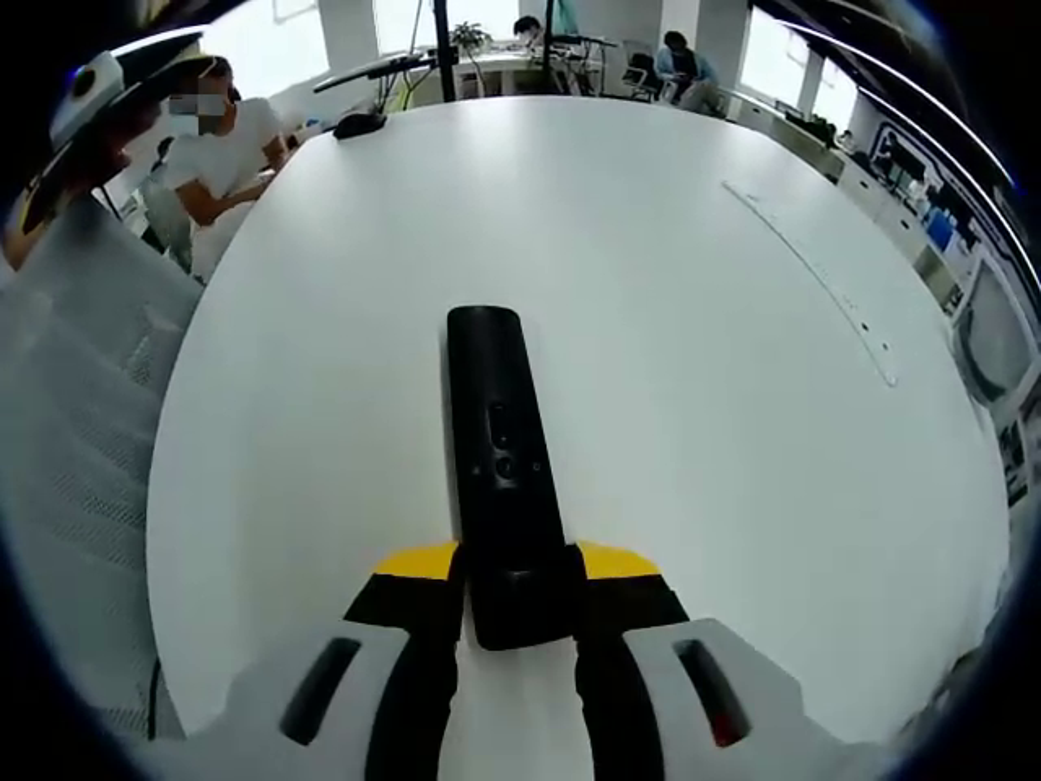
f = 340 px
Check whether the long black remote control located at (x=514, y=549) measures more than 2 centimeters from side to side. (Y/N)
Y
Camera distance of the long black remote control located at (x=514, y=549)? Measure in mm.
106 millimeters or so.
